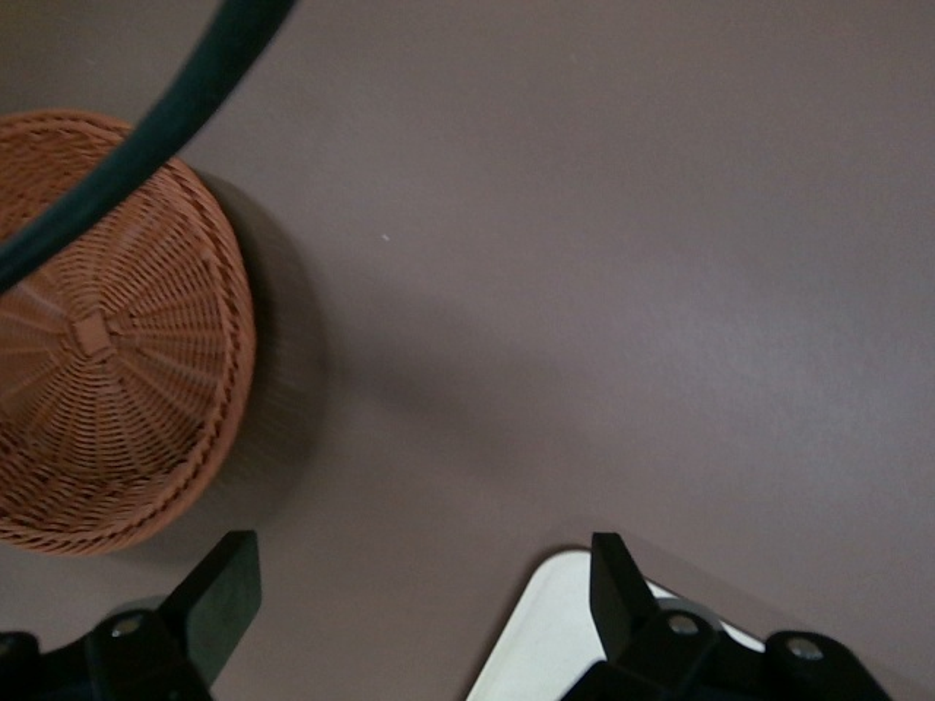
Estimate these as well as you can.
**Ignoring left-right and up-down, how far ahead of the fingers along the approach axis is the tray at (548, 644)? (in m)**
0.183 m

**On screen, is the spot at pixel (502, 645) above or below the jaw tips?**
below

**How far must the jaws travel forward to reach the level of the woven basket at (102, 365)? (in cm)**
24.5 cm

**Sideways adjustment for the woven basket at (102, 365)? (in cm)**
left: 25.0 cm

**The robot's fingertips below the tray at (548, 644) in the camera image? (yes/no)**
no

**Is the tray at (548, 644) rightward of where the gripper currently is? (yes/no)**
yes

